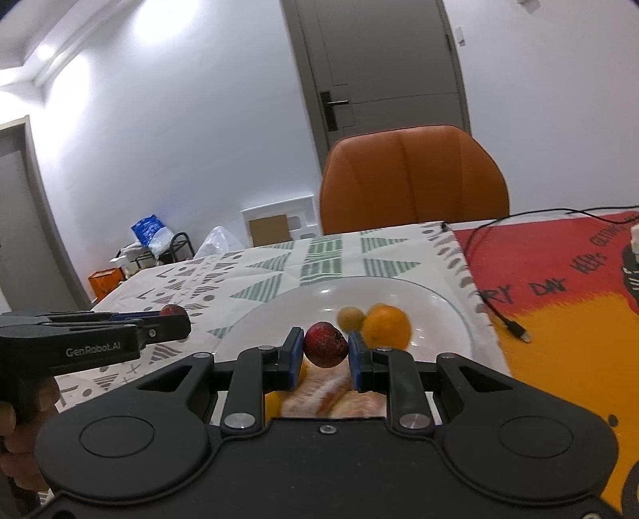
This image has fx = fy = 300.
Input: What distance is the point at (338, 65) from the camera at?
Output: Approximately 1.383m.
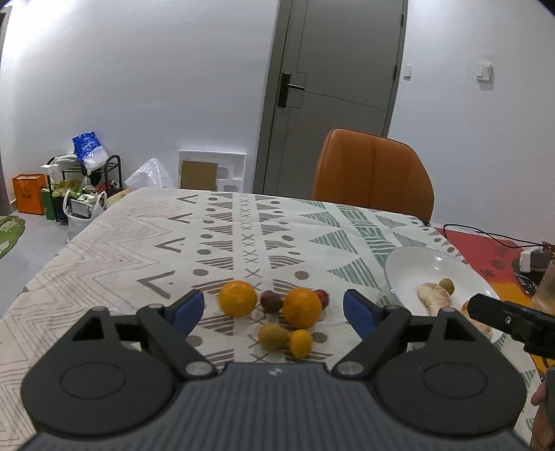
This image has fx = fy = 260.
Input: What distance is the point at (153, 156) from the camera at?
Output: Approximately 1.629m.
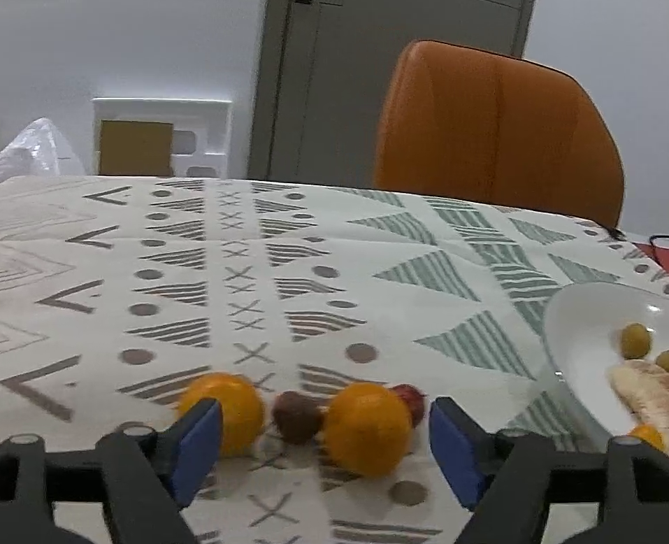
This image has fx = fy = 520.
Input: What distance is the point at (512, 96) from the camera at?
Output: Approximately 0.812m.
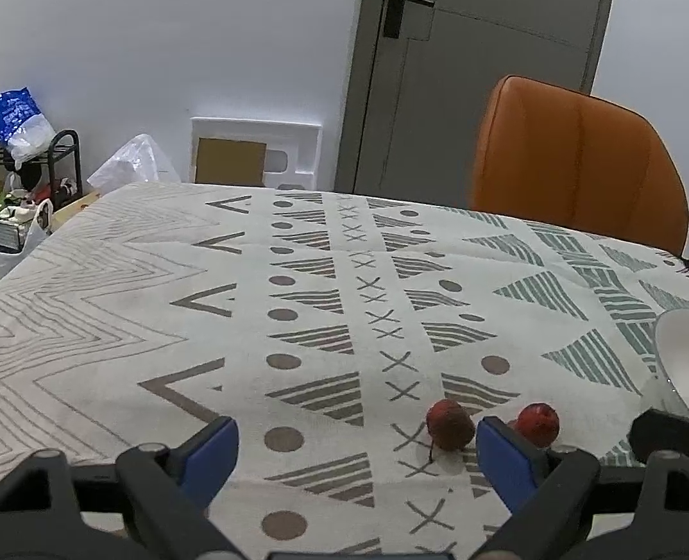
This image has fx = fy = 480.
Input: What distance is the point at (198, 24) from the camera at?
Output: Approximately 1.434m.
